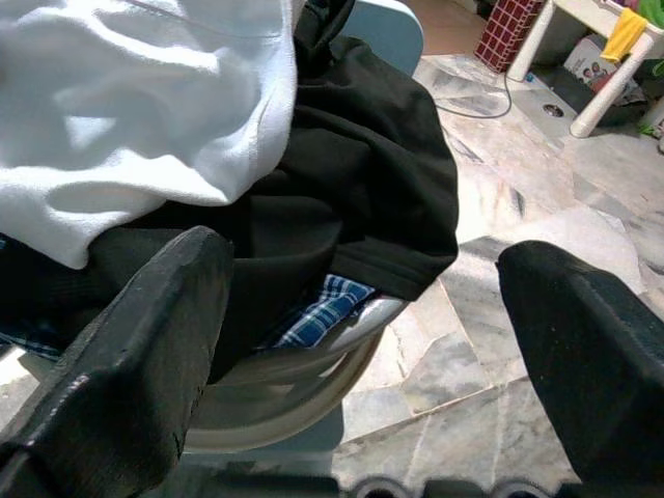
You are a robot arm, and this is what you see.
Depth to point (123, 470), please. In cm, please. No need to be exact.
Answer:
~6 cm
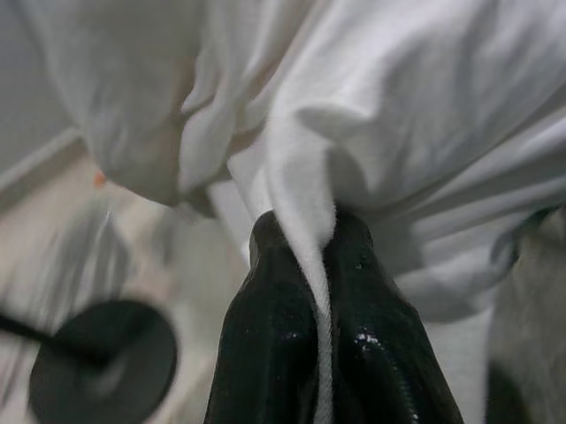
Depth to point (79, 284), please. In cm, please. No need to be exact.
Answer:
~87 cm
